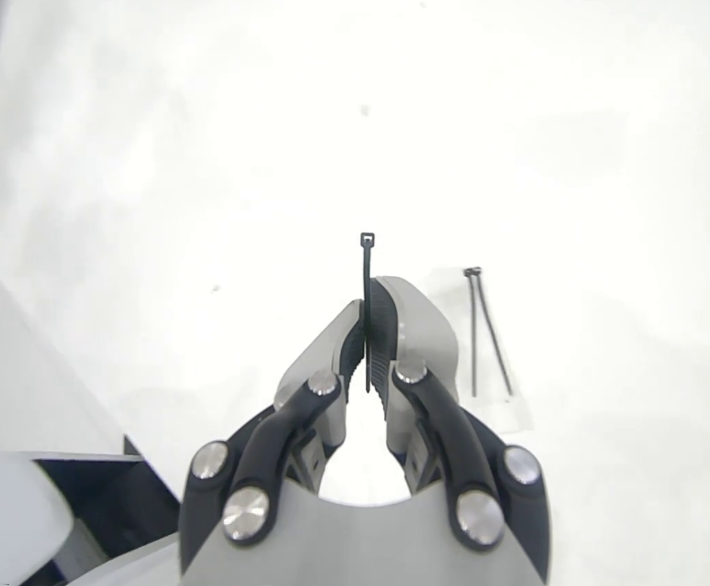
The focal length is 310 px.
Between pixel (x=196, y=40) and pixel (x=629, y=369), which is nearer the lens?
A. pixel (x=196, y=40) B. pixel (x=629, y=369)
B
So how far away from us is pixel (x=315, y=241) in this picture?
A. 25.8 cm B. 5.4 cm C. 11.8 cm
A
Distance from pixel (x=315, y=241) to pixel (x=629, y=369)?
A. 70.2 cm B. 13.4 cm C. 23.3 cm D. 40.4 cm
C
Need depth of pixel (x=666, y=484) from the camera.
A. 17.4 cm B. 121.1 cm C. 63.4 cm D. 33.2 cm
A
